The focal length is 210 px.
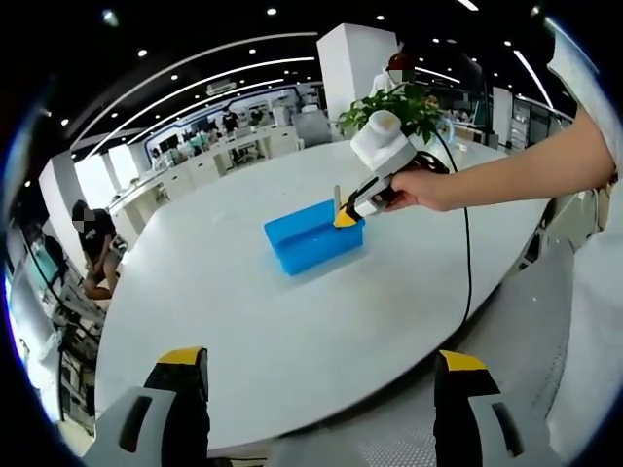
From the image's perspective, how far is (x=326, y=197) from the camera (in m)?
0.58

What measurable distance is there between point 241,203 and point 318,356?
0.57 meters

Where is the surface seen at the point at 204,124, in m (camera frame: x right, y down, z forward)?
(-2.950, -3.181, 3.789)

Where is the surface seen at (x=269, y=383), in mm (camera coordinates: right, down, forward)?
(-70, 174, 223)

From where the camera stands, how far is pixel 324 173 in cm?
73.7

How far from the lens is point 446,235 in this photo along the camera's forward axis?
383 mm

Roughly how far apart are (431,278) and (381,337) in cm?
13.8

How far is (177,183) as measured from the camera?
6.722 feet

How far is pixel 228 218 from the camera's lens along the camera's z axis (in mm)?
585

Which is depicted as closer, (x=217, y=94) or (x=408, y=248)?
(x=408, y=248)

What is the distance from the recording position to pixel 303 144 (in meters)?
2.29

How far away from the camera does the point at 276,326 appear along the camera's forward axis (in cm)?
29.0

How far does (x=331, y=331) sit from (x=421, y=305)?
14.1 centimetres

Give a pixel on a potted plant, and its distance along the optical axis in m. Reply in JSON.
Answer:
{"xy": [399, 102], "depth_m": 0.543}

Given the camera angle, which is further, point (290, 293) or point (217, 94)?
point (217, 94)

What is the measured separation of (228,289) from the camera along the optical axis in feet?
1.19

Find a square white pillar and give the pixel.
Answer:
[352, 59]

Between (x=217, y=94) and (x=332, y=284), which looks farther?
(x=217, y=94)

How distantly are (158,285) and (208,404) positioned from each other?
35.6cm
